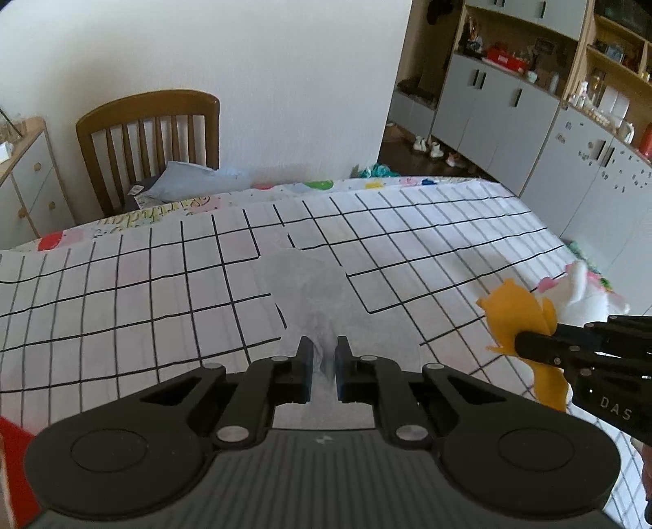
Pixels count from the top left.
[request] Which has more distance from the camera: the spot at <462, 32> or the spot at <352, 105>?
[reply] spot at <462, 32>
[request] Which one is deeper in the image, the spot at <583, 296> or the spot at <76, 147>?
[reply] spot at <76, 147>
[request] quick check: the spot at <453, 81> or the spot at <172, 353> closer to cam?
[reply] spot at <172, 353>
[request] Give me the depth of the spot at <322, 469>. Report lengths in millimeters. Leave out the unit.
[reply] 50
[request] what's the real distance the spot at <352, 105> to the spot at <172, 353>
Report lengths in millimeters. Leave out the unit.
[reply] 1139
